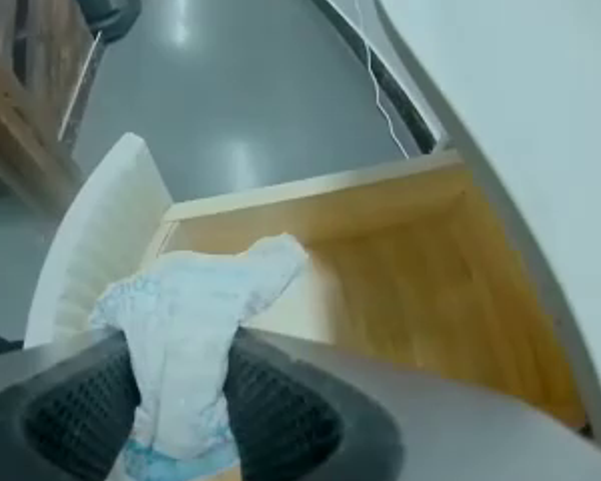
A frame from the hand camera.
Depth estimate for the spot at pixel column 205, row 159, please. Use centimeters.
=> About 99.2 cm from the camera.
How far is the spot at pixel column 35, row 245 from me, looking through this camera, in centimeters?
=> 74.5 cm.
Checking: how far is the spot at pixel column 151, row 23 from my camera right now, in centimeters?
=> That's 138.6 cm.
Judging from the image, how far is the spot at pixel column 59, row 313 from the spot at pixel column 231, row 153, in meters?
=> 0.972 m
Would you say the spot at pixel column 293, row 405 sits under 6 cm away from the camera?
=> no
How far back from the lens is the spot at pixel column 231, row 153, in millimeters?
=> About 1017 mm.
